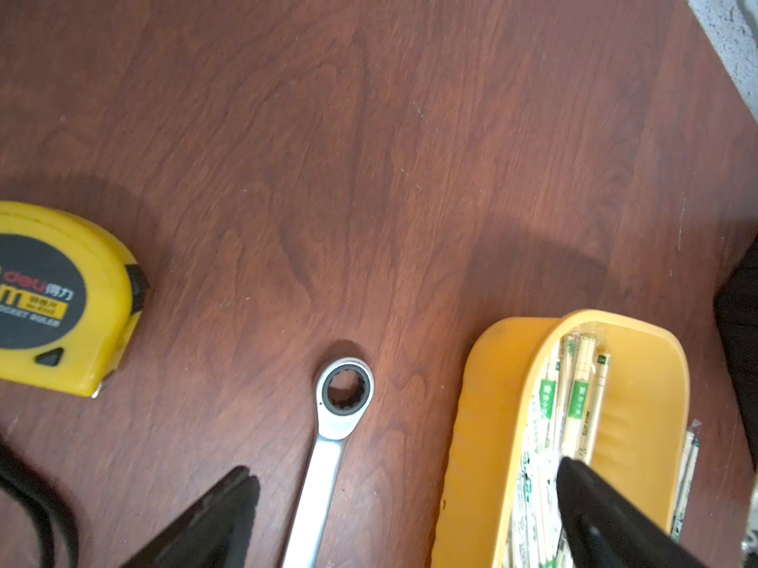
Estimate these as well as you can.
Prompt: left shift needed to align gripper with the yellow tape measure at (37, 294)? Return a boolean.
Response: true

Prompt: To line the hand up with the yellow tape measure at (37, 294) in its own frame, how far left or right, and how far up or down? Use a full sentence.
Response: Aligning the claw with the yellow tape measure at (37, 294) in the end effector's frame takes 11.6 cm left and 4.2 cm up.

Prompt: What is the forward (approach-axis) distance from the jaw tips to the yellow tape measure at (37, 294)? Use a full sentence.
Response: The remaining forward travel before the fingers are even with the yellow tape measure at (37, 294) is 2.4 cm.

